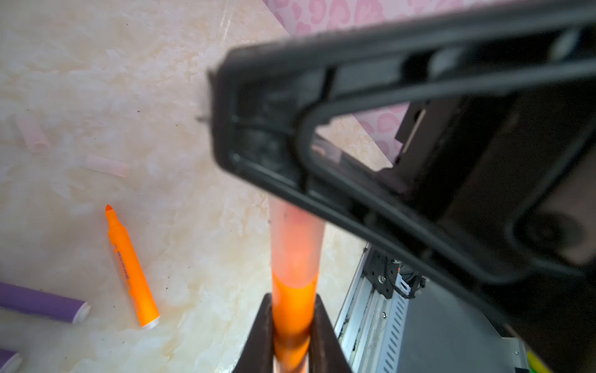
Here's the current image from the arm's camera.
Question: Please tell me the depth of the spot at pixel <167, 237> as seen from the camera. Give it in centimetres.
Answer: About 24.3 cm from the camera.

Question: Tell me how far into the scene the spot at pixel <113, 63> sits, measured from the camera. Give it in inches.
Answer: About 11.5 in.

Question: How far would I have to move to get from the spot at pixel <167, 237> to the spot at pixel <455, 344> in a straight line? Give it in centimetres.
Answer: Best guess: 58.1 cm.

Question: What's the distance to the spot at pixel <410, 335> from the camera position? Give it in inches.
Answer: Approximately 15.0 in.

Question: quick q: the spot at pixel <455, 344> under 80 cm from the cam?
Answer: yes

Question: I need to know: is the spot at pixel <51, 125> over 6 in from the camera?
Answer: yes

